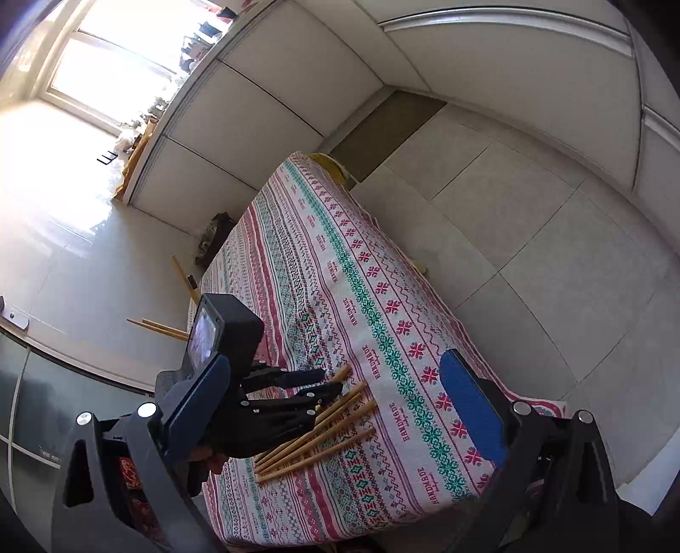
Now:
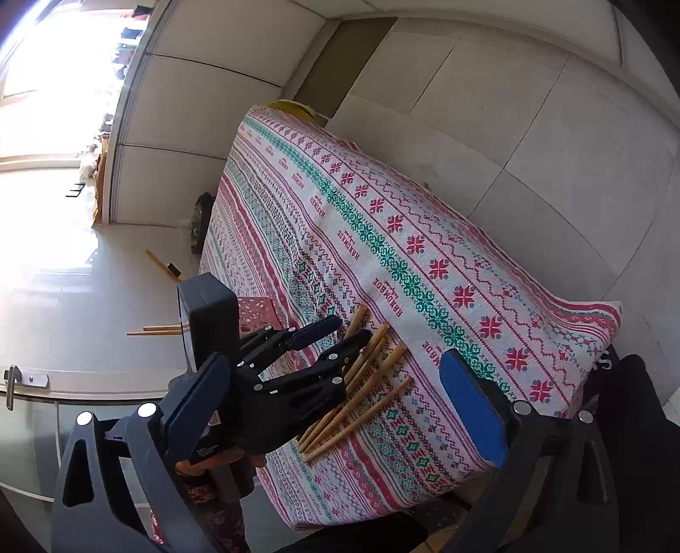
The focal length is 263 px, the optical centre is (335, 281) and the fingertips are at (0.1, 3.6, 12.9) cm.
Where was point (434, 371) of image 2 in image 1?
[393, 426]
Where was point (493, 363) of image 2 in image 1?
[441, 428]
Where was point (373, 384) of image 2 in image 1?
[341, 428]
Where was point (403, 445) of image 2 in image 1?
[354, 482]
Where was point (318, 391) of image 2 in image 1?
[294, 417]
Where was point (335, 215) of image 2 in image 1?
[345, 284]
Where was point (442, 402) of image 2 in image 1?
[395, 452]
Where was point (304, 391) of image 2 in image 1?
[282, 414]
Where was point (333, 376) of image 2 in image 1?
[308, 409]
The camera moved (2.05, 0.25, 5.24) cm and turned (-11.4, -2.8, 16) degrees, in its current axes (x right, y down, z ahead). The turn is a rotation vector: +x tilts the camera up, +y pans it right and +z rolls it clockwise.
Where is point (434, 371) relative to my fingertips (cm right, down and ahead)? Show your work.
In image 1: (393, 426)
Lens distortion: too large to triangulate
Depth ≈ 17.9 cm
Right of the camera ≈ 7.4 cm
Down from the camera ≈ 6.7 cm
From the fingertips = (right, down, depth) − fingertips = (7.4, 6.7, 17.9) − (0.1, 3.6, 12.9) = (7.3, 3.1, 5.0) cm
Would closing now pinch that exact spot? no
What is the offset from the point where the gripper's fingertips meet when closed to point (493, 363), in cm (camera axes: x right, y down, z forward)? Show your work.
In image 1: (441, 428)
Lens distortion: too large to triangulate
Depth ≈ 14.2 cm
Right of the camera ≈ 10.3 cm
Down from the camera ≈ 5.3 cm
From the fingertips = (right, down, depth) − fingertips = (10.3, 5.3, 14.2) − (0.1, 3.6, 12.9) = (10.2, 1.7, 1.3) cm
Would closing now pinch that exact spot? no
